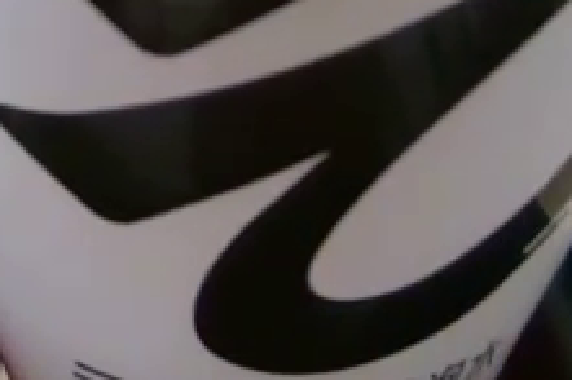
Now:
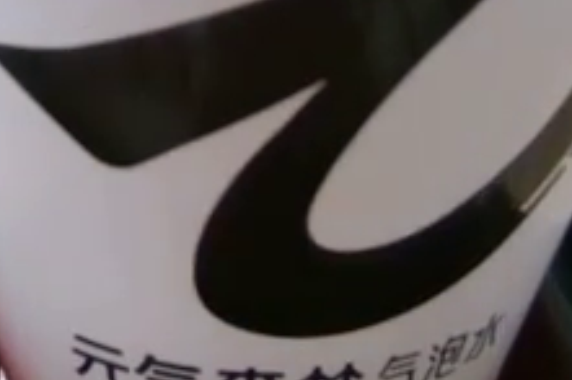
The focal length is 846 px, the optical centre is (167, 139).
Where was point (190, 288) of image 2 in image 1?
moved
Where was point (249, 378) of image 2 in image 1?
moved
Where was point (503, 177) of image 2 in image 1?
on the gripper
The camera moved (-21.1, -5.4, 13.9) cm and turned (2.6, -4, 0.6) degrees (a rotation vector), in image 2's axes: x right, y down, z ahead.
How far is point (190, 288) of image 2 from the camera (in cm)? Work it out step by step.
Same point in image 1: it moved, so can't triangulate
Depth by eye ≈ 6.6 cm
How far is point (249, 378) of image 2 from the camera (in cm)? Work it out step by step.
Same point in image 1: it moved, so can't triangulate
Depth by eye ≈ 7.2 cm
